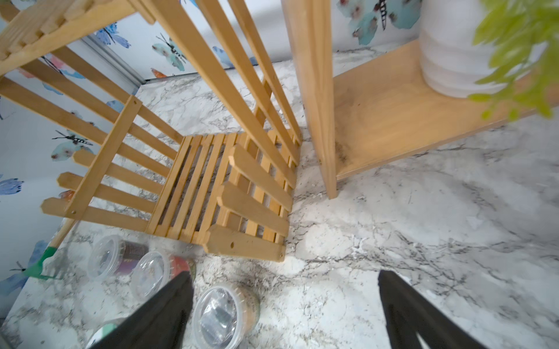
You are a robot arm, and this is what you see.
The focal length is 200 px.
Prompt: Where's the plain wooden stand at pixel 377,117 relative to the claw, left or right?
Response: Pretty sure it's right.

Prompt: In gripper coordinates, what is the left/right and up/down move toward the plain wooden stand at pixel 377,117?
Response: Move the gripper 12.1 cm right and 3.6 cm up.

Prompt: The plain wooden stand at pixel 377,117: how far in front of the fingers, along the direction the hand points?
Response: 19.2 cm forward.

